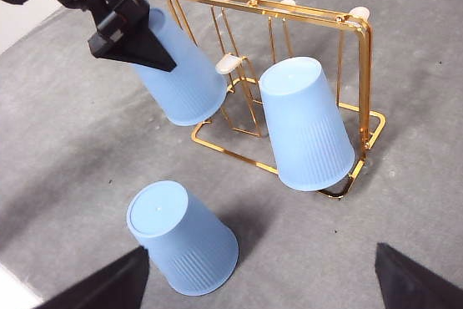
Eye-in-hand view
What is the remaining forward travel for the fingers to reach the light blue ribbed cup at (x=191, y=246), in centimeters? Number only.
18.0
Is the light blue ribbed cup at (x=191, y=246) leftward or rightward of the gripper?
left
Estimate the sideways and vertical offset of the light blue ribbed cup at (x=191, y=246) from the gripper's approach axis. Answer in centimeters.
left by 6.3, down by 11.4
